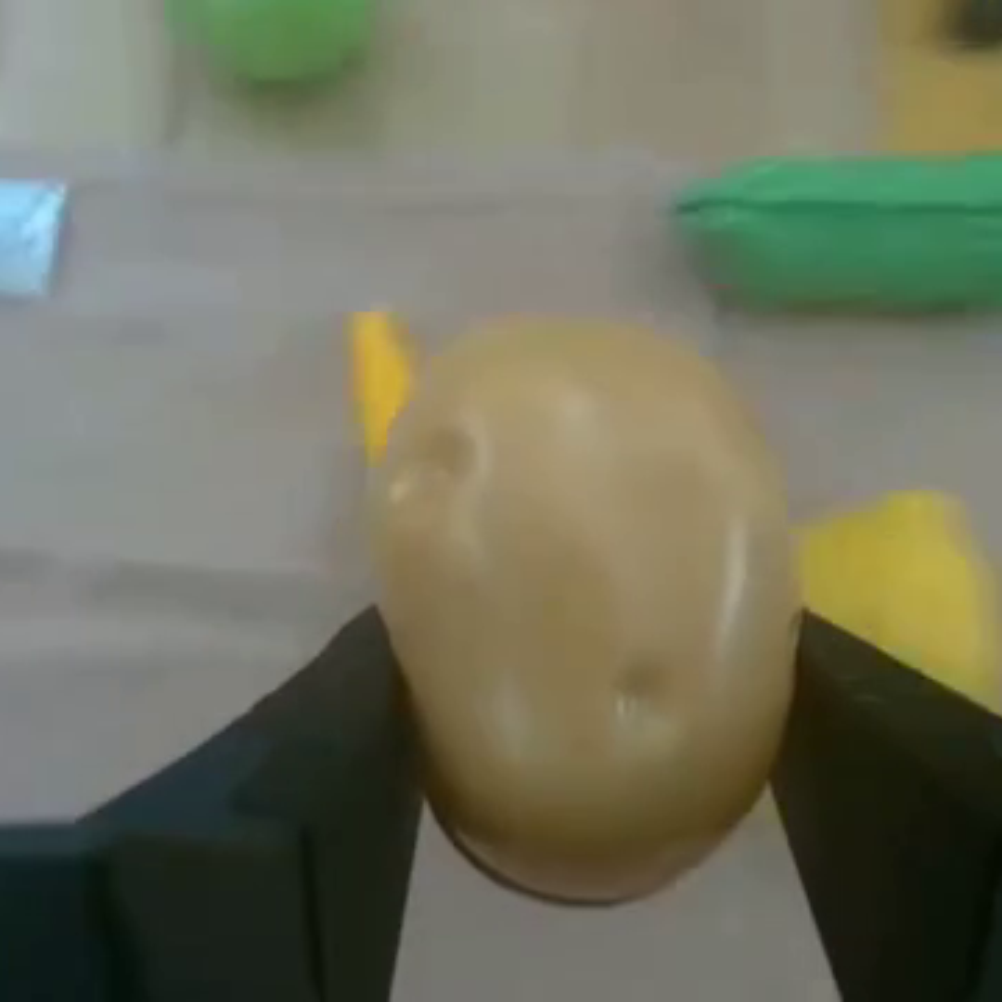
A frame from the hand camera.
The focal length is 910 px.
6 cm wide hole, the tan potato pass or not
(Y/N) Y.
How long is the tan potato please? I make the tan potato about 5.6 cm.
